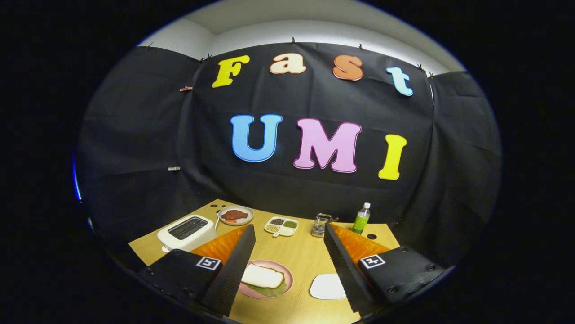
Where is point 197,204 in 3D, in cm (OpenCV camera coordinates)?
(-79.2, 35.2, 101.9)

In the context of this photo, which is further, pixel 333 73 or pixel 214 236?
pixel 333 73

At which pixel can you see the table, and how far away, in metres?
[302, 252], 0.513 metres

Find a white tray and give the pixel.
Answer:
(327, 286)

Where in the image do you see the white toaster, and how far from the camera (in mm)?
[186, 231], 334 mm

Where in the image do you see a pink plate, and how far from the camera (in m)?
(287, 275), 0.343 m

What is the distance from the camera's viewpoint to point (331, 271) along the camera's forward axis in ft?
1.273

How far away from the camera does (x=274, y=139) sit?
81.0 cm

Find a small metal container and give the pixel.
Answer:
(320,224)

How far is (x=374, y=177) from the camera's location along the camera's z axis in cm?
75.5

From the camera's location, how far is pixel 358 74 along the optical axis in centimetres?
65.8

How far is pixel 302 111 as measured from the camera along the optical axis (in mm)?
758

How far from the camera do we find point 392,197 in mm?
756

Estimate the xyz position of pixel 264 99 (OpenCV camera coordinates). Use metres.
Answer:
(-0.160, -0.463, 0.777)

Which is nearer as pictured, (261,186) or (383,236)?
(383,236)

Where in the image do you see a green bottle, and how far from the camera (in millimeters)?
[361, 218], 582 millimeters

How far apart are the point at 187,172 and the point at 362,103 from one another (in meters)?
1.317

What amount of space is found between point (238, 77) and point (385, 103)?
3.155ft

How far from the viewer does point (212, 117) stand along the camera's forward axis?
0.853 m

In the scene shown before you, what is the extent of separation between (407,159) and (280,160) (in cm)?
78.1

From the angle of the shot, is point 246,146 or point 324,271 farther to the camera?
point 246,146

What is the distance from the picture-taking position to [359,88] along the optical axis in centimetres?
67.8

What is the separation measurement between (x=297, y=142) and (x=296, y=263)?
0.668 metres
